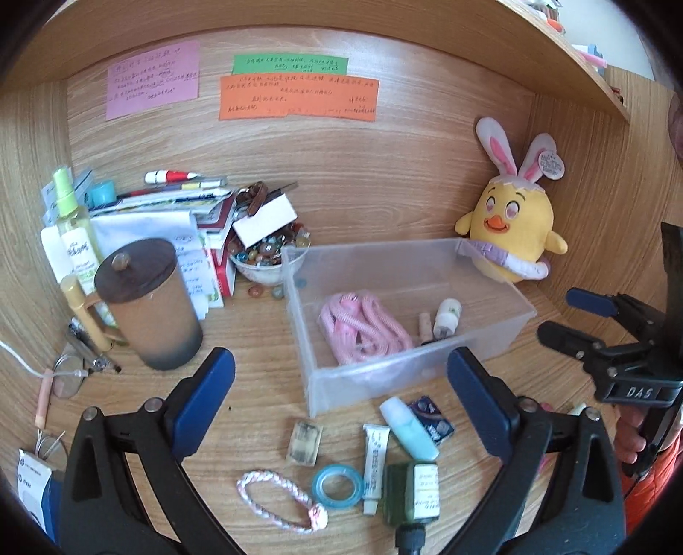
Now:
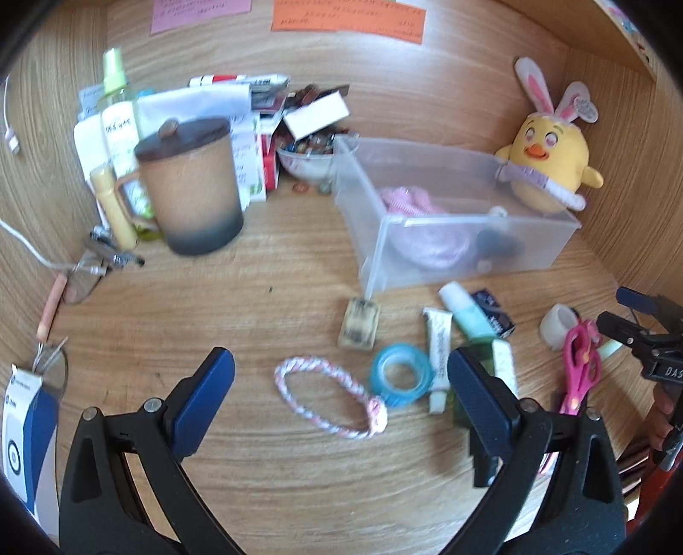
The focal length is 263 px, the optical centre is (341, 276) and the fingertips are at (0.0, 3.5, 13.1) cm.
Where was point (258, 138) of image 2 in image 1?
[208, 253]
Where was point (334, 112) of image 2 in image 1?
[282, 218]
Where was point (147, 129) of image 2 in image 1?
[105, 247]
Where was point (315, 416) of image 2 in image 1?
[271, 515]
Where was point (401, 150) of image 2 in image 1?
[350, 253]
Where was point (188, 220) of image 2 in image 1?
[151, 349]
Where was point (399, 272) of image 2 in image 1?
[343, 391]
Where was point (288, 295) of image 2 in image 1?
[245, 414]
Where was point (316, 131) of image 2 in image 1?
[266, 235]
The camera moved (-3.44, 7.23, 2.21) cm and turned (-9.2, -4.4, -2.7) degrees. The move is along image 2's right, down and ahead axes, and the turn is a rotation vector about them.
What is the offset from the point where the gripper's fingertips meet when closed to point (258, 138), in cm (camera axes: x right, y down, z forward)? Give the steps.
In image 1: (208, 253)
Lens distortion: too large to triangulate
Depth: about 24.0 cm
Right of the camera: about -8.9 cm
Down from the camera: about -14.7 cm
From the fingertips = (right, down, depth) - fingertips = (-8.9, -14.7, 24.0) - (0.0, 3.5, 13.1) = (-8.9, -18.2, 10.9) cm
If I closed now, would that point be between the fingertips? no
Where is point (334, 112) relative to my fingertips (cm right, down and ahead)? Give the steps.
In image 1: (282, 218)
Lens distortion: too large to triangulate
Depth: about 26.5 cm
Right of the camera: about -0.8 cm
Down from the camera: about -19.2 cm
From the fingertips = (right, down, depth) - fingertips = (-0.8, -19.2, 26.5) - (0.0, 3.5, 13.1) = (-0.8, -22.7, 13.4) cm
If I closed now, would that point be between the fingertips? no
